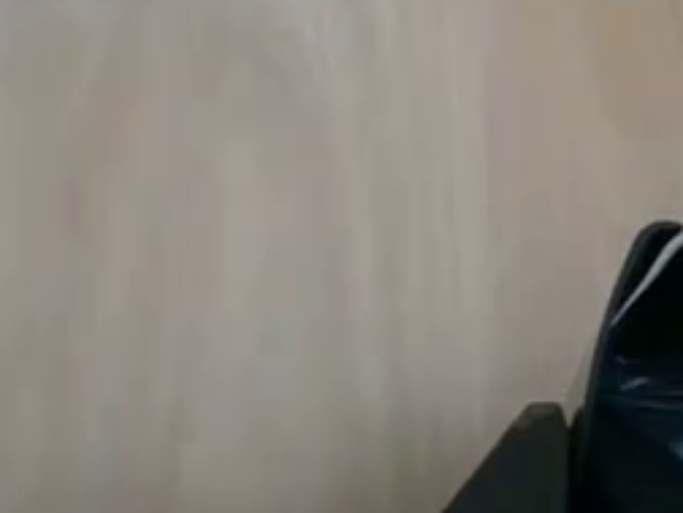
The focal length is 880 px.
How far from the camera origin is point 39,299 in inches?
4.80

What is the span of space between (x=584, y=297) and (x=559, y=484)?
71 mm

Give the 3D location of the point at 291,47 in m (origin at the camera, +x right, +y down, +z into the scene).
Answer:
(-0.007, -0.033, 0.145)

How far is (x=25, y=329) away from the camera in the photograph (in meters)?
0.120

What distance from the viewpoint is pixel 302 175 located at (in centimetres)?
13.8

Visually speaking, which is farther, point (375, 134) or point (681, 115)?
point (681, 115)

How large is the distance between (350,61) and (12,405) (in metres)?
0.073

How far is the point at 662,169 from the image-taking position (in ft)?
0.520

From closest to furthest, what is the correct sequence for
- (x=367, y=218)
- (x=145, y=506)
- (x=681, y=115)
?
1. (x=145, y=506)
2. (x=367, y=218)
3. (x=681, y=115)

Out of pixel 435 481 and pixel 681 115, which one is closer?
pixel 435 481

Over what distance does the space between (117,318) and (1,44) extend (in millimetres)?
43

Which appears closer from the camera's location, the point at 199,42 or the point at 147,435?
the point at 147,435

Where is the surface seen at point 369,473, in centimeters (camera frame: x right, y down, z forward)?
(0.4, 3.1, 12.5)

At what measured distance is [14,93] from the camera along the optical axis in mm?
130

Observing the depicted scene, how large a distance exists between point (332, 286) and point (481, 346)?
0.025m

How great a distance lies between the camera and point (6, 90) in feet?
0.427

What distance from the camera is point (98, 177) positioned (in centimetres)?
13.0

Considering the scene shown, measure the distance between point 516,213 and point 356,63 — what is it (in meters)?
0.036

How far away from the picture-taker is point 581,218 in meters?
0.150

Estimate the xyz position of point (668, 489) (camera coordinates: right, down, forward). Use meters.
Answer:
(0.029, 0.021, 0.074)

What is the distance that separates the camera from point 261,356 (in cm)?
12.7

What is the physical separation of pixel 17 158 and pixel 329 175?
0.143ft

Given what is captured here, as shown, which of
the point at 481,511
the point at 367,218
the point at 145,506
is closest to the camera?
the point at 481,511
